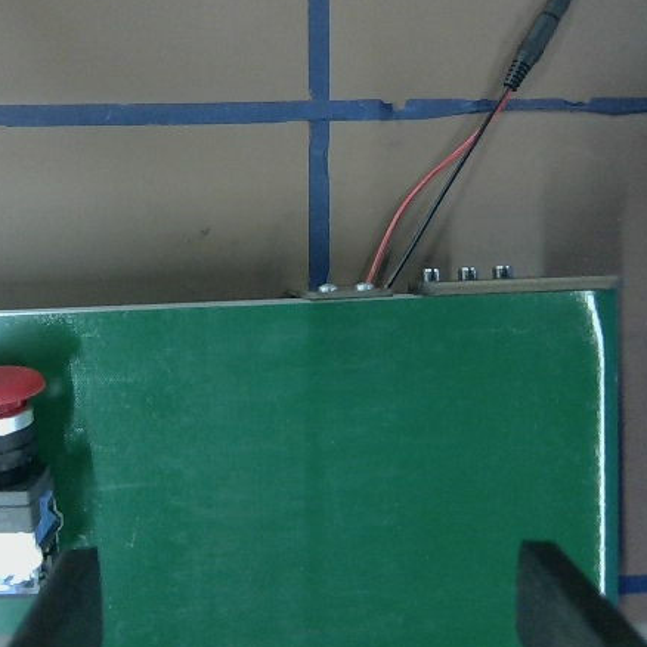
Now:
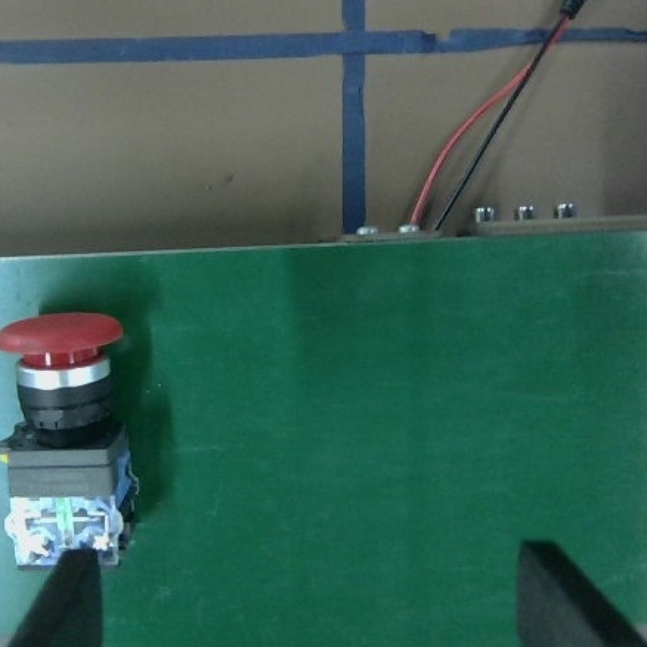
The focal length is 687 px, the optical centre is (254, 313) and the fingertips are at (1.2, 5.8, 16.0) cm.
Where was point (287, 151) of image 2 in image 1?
[258, 208]
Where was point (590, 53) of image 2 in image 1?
[531, 121]
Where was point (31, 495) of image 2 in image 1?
out of view
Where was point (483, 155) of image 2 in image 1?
[435, 214]
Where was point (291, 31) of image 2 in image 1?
[263, 99]
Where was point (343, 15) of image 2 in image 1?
[310, 85]
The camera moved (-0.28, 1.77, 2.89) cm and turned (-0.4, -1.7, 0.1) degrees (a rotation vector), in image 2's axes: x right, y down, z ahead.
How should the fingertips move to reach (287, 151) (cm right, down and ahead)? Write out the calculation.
In image 1: (258, 208)
Lens distortion: small
With the camera's turn undone = (258, 208) rotated by (0.4, 1.7, -0.1) degrees = (278, 203)
Shift in y = 203 - 151 = 52 px
Pixels from centre = 203 - 313 = -110 px
Depth = (focal length * move down - pixels from centre * move ahead) / shift = (687 * 1.77 - (-110) * 2.89) / 52 = (1215.99 - (-317.9)) / 52 = 1533.89 / 52 = 29.5 cm
Right of the camera = (x - centre x) * depth / focal length = (287 - 254) * 29.5 / 687 = 1.4 cm
Down from the camera = (y - centre y) * depth / focal length = (151 - 313) * 29.5 / 687 = -7.0 cm
From the fingertips = (right, down, depth) - fingertips = (1.4, -7.0, 29.5) - (1.2, 5.8, 16.0) = (0.2, -12.8, 13.5) cm
Between the fingers? no
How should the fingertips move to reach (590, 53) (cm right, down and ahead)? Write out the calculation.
In image 1: (531, 121)
Lens distortion: small
With the camera's turn undone = (531, 121) rotated by (0.4, 1.7, -0.1) degrees = (555, 113)
Shift in y = 113 - 53 = 60 px
Pixels from centre = 113 - 313 = -200 px
Depth = (focal length * move down - pixels from centre * move ahead) / shift = (687 * 1.77 - (-200) * 2.89) / 60 = (1215.99 - (-578)) / 60 = 1793.99 / 60 = 29.9 cm
Right of the camera = (x - centre x) * depth / focal length = (590 - 254) * 29.9 / 687 = 14.6 cm
Down from the camera = (y - centre y) * depth / focal length = (53 - 313) * 29.9 / 687 = -11.3 cm
From the fingertips = (right, down, depth) - fingertips = (14.6, -11.3, 29.9) - (1.2, 5.8, 16.0) = (13.4, -17.1, 13.9) cm
Between the fingers? no
